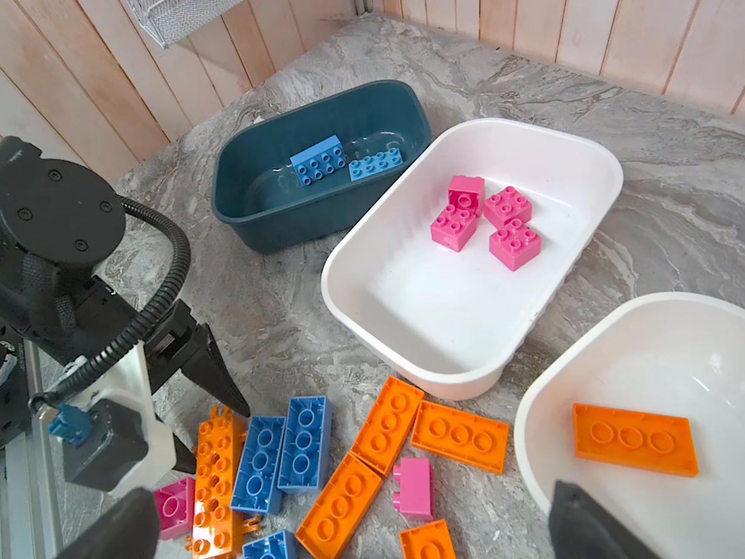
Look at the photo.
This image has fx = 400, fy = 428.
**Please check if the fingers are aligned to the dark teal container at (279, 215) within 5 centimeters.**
no

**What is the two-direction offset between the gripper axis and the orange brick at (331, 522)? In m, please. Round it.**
Aligning the claw with the orange brick at (331, 522) in the gripper frame takes 0.01 meters left and 0.18 meters down.

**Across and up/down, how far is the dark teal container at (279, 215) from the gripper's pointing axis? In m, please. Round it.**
It's 0.07 meters left and 0.04 meters down in the gripper's frame.

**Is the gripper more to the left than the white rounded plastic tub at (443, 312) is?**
yes

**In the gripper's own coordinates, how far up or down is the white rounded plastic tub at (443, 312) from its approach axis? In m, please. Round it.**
It's 0.10 meters down in the gripper's frame.

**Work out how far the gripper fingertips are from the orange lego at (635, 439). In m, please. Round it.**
roughly 0.25 meters

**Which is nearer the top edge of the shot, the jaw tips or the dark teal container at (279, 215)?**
The dark teal container at (279, 215) is closer to the top edge than the jaw tips.

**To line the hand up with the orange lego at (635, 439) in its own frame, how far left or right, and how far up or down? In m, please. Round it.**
To center the orange lego at (635, 439) on the tool axis, the gripper moves 0.18 meters right and 0.11 meters down.

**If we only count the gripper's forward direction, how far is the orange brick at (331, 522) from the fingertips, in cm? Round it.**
About 12 centimeters along the axis.

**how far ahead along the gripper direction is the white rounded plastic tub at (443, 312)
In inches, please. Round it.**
Approximately 10 inches.

